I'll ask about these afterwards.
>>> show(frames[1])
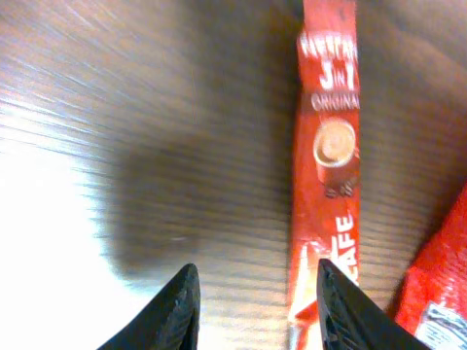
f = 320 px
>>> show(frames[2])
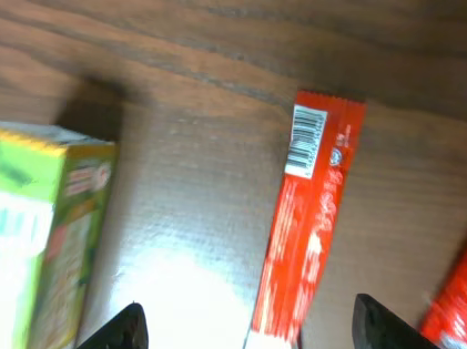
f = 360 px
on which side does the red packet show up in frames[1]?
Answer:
right
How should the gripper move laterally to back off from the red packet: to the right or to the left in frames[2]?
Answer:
left
